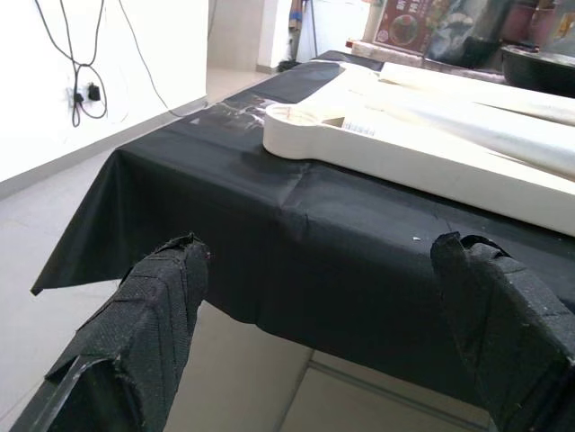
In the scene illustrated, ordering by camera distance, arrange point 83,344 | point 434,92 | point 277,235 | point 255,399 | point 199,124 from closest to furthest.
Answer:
point 83,344
point 277,235
point 199,124
point 434,92
point 255,399

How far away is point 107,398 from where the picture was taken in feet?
0.19

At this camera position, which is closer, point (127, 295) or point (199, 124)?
point (127, 295)

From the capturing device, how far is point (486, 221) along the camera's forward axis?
0.26 m

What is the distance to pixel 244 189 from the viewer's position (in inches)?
10.09

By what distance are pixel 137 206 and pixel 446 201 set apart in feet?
0.77

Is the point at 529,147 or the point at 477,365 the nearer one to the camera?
the point at 477,365

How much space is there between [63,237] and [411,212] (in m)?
0.26

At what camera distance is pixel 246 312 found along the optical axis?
25.5 centimetres

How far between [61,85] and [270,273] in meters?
1.48

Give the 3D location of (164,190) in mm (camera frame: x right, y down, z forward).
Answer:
(-89, -15, 261)

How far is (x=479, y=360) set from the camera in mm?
79

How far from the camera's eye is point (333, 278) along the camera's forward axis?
0.23 metres

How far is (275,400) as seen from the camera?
33.25 inches

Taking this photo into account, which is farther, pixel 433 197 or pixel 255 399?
pixel 255 399

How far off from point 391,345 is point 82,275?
229 millimetres

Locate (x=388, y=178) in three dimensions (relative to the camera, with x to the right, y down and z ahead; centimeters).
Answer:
(7.8, -2.6, 28.3)

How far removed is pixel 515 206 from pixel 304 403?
0.74m

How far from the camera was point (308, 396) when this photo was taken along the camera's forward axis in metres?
0.86

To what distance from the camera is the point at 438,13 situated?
3.639 feet

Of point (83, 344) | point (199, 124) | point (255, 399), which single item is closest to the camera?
point (83, 344)

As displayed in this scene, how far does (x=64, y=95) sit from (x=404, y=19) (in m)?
1.25

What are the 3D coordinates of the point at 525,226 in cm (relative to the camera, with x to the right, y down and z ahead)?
(17.2, 1.1, 26.3)
